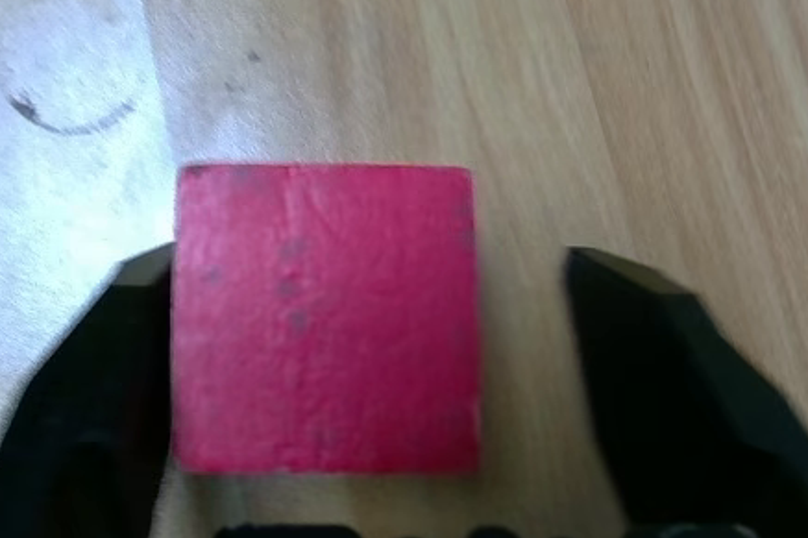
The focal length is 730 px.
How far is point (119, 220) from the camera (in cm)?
13.5
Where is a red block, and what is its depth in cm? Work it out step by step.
Position in the image: (326, 318)
Endpoints: (326, 165), (326, 472)
Size in the image = 472 − 165 = 307 px
Physical size ≈ 4.0 cm
Distance = focal length × physical size / size in the image = 730 × 4.0 / 307 = 9.5 cm
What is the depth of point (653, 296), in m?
0.098
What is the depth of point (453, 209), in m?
0.098
